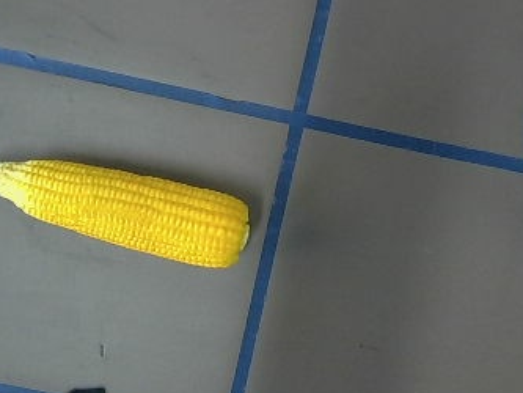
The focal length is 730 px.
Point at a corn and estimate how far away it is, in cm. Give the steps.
Location: (175, 220)
Endpoints: (104, 240), (121, 171)
Size in the image = √((121 − 104)² + (240 − 171)²) = 71 px
Real size ≈ 4.6 cm
Depth = focal length × real size ÷ size in the image = 730 × 4.6 ÷ 71 = 47.3 cm
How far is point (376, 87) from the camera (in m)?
0.508
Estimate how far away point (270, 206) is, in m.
0.517
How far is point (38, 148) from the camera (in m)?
0.512
